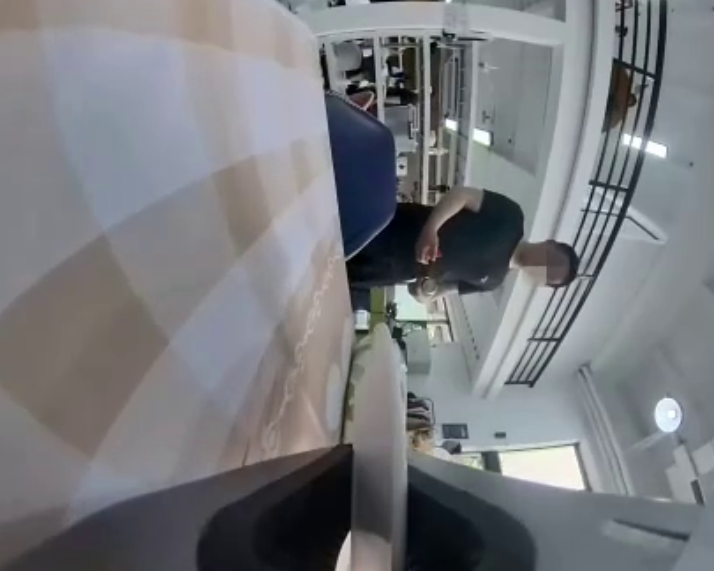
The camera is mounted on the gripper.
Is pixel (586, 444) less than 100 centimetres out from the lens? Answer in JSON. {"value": false}
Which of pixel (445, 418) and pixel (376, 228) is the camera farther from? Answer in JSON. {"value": "pixel (445, 418)"}
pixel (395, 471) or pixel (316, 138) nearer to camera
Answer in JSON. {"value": "pixel (395, 471)"}
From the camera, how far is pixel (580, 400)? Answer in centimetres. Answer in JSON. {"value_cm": 381.9}
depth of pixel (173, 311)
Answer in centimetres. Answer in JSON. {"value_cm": 5.8}
